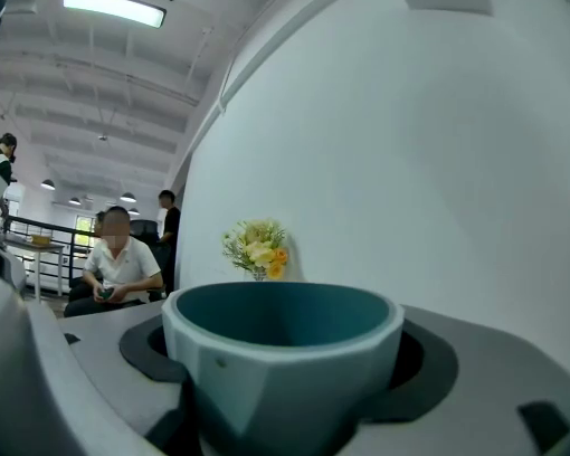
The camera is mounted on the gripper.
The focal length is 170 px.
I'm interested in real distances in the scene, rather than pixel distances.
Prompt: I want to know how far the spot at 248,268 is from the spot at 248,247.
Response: That's roughly 59 mm.

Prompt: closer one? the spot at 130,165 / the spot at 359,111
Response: The spot at 359,111 is nearer.

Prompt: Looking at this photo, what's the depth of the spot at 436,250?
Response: It's about 204 mm away.

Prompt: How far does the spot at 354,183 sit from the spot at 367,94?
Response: It comes to 223 mm.

